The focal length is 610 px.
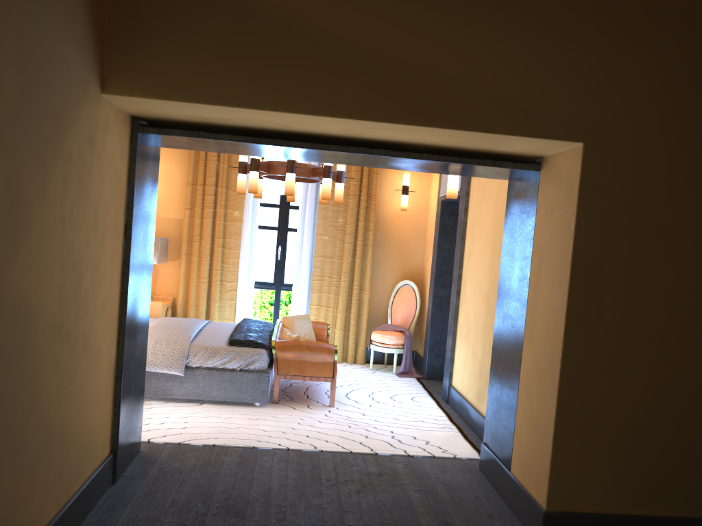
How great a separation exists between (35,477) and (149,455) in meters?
1.67

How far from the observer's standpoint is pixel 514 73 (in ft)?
10.4

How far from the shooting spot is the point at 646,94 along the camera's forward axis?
324 cm

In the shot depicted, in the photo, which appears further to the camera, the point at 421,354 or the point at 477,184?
the point at 421,354

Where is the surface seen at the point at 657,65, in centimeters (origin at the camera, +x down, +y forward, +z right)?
(-112, 323, 163)

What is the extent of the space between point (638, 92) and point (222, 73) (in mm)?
2180

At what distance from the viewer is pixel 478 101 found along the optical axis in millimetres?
3161

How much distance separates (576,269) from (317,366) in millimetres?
3007

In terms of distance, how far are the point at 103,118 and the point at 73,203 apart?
565 mm

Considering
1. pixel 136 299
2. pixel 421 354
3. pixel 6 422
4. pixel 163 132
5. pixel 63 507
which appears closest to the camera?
pixel 6 422

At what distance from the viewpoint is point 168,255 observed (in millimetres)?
7777

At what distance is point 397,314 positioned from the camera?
25.7 feet

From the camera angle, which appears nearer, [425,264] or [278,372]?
[278,372]

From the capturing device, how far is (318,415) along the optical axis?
5.43 metres

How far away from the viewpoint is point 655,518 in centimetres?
337

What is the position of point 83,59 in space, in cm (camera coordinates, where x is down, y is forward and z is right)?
(-97, 273, -120)

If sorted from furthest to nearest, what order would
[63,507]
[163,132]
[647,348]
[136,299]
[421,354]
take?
[421,354], [136,299], [163,132], [647,348], [63,507]

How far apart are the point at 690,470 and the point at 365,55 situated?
2877mm

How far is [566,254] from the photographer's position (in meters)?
3.32

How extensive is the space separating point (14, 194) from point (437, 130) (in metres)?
2.01

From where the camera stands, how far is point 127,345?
368 centimetres

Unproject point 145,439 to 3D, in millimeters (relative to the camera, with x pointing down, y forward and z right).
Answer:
(1200, 4454, -1505)

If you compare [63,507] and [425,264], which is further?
[425,264]
